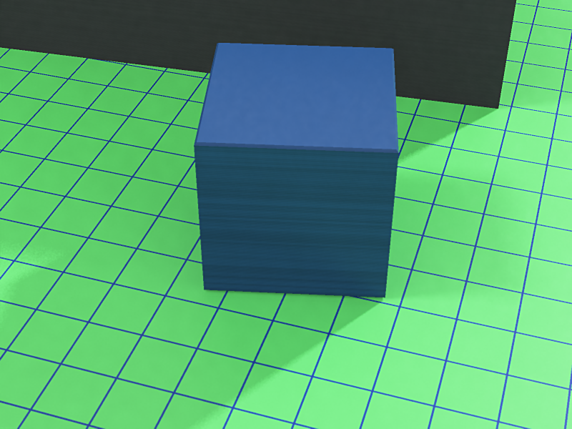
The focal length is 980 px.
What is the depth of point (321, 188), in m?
0.310
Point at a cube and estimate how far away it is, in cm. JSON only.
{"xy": [297, 169], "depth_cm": 30.6}
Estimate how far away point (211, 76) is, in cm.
33.3
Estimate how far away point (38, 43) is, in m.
0.465
